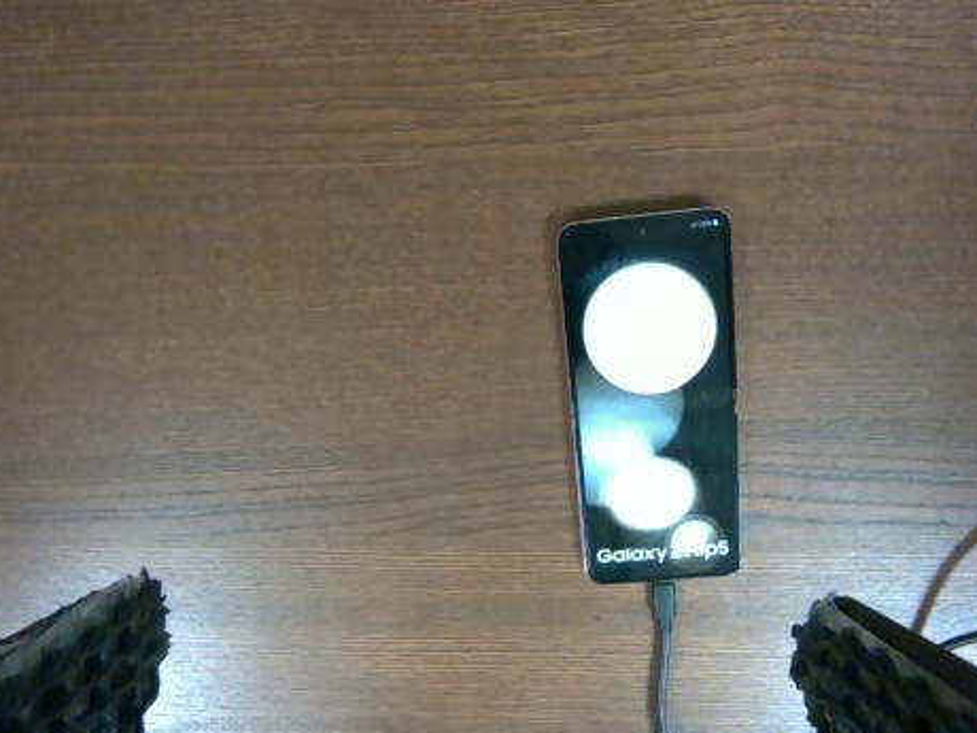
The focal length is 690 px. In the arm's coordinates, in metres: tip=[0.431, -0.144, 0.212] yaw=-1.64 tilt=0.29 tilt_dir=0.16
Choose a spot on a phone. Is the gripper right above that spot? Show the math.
Phone: pixel (648, 317)
Spot straight below the gripper: (527, 375)
Offset right in the image: about 0.050 m
Offset up in the image: about 0.027 m
Image right, in the arm's axes = (cos(yaw), sin(yaw)) = (cos(-1.64), sin(-1.64)) = (-0.069, -0.998)
Image up, in the arm's axes = (-sin(yaw), cos(yaw)) = (0.998, -0.069)
Move = offset right * image right + offset up * image up = 0.050 * (-0.069, -0.998) + 0.027 * (0.998, -0.069) = (0.023, -0.052) m
New position = tip + move = (0.431, -0.144) + (0.023, -0.052) = (0.454, -0.196) m
Distance to move = sqrt(0.023^2 + (-0.052)^2) = 0.057 m
Lined up (within 0.02 m)? 0.057 >= 0.02, so no
